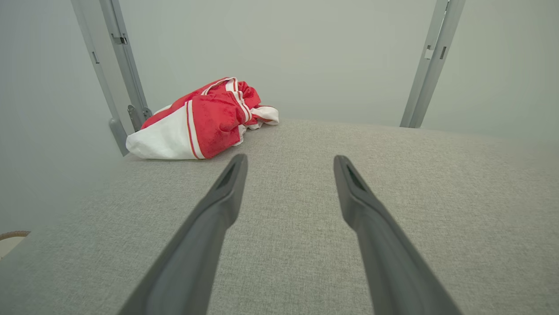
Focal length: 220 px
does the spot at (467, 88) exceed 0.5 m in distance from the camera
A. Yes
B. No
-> A
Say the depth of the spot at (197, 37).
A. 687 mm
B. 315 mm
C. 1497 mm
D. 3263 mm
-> A
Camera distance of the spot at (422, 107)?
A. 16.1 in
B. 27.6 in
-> B
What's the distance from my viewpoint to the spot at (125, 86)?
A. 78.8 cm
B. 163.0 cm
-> A
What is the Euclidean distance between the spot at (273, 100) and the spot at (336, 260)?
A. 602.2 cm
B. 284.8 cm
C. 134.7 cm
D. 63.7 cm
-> D
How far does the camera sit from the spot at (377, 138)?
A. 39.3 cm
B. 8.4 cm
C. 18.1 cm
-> A
